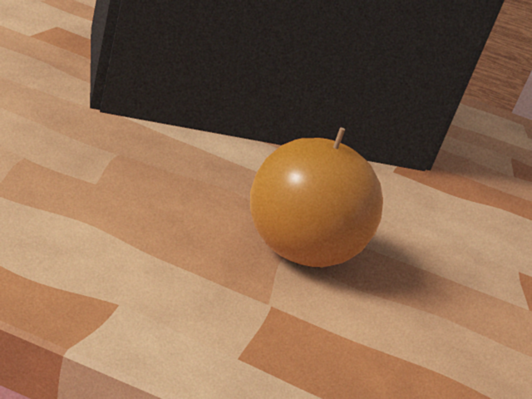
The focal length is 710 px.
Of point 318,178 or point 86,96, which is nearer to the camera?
point 318,178

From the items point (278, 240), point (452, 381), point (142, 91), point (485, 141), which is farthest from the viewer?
point (485, 141)

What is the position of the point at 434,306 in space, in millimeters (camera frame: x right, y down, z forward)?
(85, 54, 361)

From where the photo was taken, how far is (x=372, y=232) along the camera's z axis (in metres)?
0.343

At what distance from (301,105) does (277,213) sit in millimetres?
166

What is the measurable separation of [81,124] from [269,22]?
13.2 cm

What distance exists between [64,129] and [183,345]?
19.0cm

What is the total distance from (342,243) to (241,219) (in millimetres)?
72

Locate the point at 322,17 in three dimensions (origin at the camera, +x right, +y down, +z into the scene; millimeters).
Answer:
(36, -115, 452)

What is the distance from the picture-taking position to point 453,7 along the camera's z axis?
1.530ft

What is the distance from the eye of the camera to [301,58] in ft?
1.518

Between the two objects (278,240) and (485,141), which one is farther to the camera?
(485,141)

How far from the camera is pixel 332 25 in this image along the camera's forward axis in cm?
45.6

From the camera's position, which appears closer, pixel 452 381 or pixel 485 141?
pixel 452 381

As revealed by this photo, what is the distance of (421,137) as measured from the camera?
512 mm

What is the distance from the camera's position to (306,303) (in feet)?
1.081

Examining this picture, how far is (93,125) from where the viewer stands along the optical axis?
1.419ft

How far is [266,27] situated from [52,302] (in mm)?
239

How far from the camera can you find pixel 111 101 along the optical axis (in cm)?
45.1

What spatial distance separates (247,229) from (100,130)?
0.392ft

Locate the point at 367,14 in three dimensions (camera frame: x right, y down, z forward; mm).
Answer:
(65, -119, 457)

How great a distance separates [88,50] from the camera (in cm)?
55.0

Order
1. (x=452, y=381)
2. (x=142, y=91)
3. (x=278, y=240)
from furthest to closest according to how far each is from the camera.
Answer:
1. (x=142, y=91)
2. (x=278, y=240)
3. (x=452, y=381)
